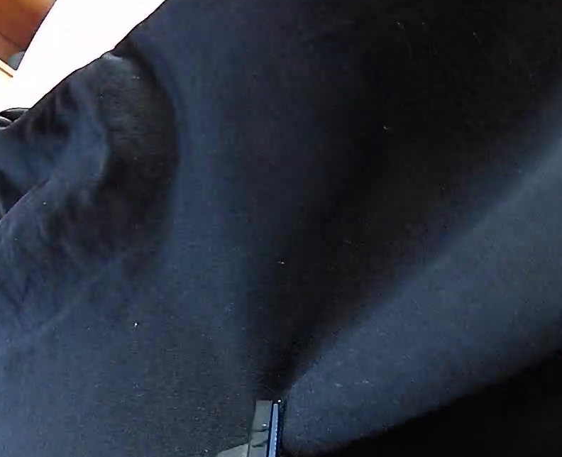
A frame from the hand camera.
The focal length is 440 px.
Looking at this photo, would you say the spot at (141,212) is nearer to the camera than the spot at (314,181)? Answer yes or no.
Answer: No.
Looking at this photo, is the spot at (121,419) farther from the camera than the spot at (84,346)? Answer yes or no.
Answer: No.
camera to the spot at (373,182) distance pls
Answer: It's about 12.5cm away.
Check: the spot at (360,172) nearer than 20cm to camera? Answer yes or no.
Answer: Yes.
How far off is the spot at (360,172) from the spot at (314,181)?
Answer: I'd say 1.4cm.
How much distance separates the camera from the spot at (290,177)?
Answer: 13.4cm, roughly.
